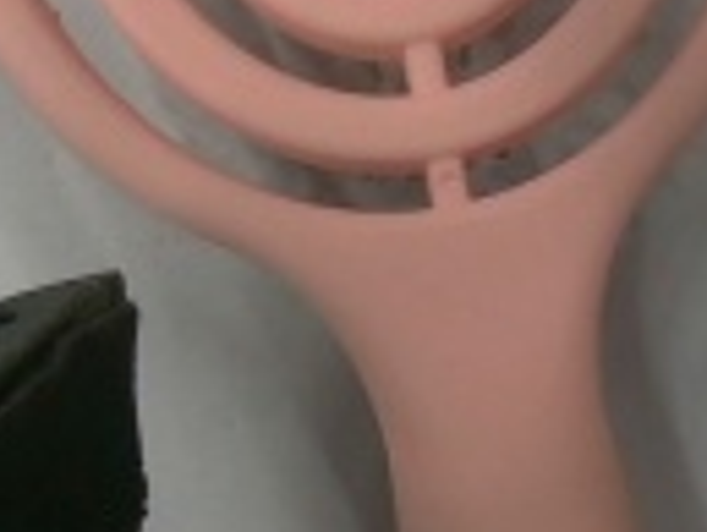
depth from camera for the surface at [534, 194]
4.0 in.
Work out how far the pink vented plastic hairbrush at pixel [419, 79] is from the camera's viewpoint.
Somewhere near 3.9 in.
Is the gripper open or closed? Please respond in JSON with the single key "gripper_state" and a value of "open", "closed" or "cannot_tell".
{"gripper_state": "cannot_tell"}
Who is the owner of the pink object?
Cannot be determined from the photo.
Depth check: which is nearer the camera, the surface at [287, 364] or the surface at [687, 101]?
The surface at [687, 101], I think.
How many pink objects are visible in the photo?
There is one pink object visible in the photo.
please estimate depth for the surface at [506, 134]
3.9 in, roughly.
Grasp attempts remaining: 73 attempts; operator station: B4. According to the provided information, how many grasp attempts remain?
There are 73 grasp attempts remaining.
